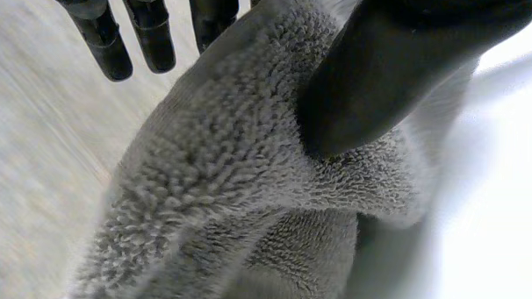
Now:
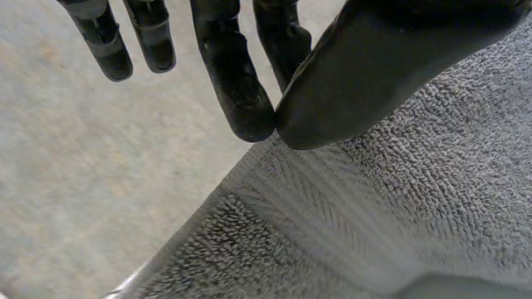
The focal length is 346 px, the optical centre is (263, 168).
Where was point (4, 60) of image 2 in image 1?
out of view
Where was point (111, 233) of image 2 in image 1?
out of view
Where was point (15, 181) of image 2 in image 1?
out of view
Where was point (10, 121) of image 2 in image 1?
out of view
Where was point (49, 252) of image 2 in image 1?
out of view
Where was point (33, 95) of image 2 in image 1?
out of view
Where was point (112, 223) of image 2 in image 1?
out of view
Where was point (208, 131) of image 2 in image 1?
[50, 214]
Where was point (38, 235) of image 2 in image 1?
out of view
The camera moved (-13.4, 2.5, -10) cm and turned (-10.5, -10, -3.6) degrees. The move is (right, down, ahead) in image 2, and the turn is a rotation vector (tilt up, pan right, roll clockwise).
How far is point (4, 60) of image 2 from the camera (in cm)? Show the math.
In image 1: out of view, so can't triangulate
Depth by eye ≈ 56.7 cm
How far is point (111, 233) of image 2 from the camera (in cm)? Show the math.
In image 1: out of view, so can't triangulate
Depth by eye ≈ 65.8 cm
